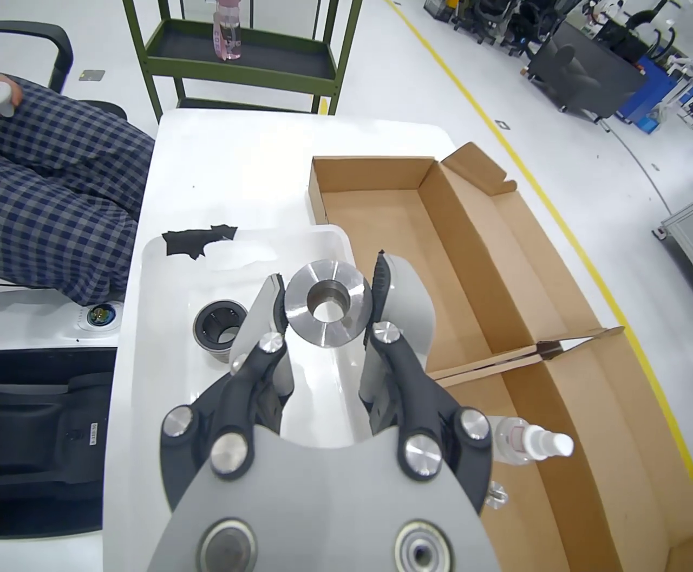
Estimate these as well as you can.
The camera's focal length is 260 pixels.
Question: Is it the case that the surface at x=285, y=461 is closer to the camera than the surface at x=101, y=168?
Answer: Yes

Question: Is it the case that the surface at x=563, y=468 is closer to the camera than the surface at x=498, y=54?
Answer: Yes

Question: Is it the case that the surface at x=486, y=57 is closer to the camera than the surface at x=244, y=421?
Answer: No

